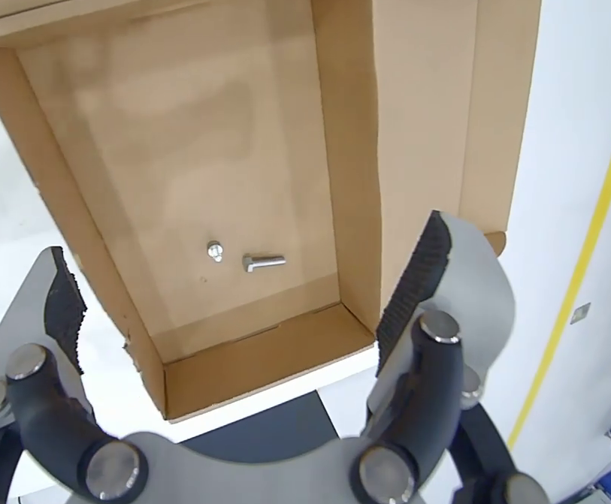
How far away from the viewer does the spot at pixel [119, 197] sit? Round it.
Estimated at 0.26 metres.

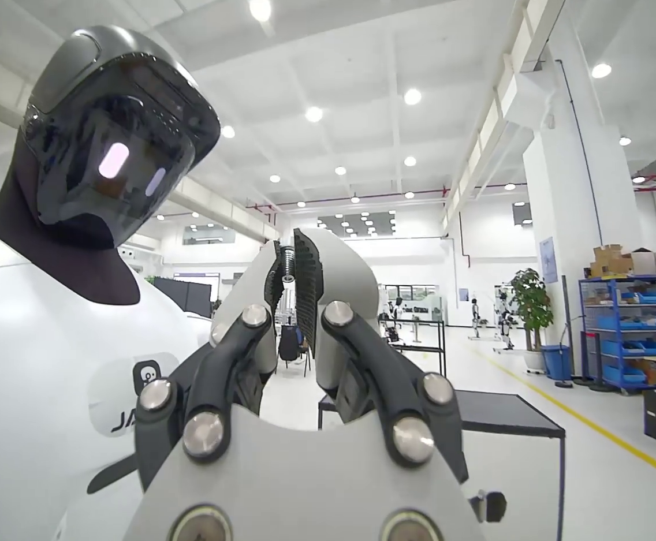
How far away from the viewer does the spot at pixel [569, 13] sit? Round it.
Estimated at 3.33 metres.

